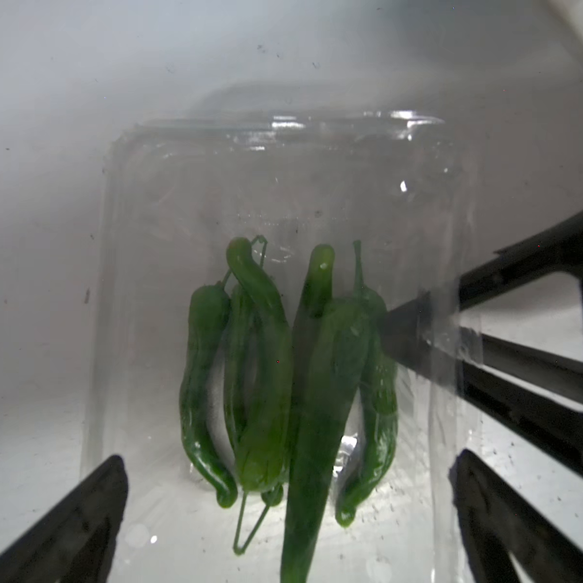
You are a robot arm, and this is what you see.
### What's the planar correction from the current tool axis to the pepper seen at (352,492) in mm? Number only. Positive means left and down.
-32, +56

### Along the approach direction, how far is the pepper seen at (352,492) past the fingertips in mm? Number only.
30

